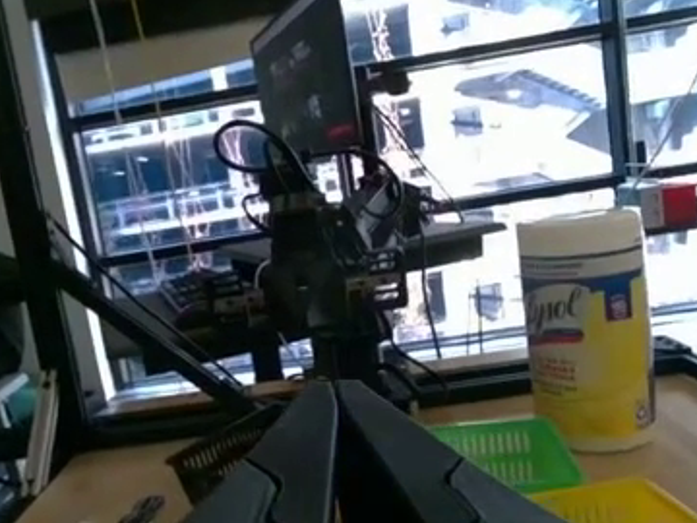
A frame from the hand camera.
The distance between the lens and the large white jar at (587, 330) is 55.3 cm.
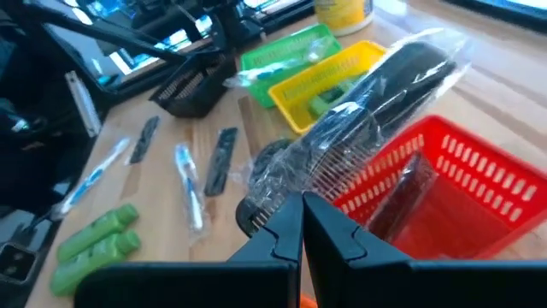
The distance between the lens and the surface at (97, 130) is 59.5 cm.
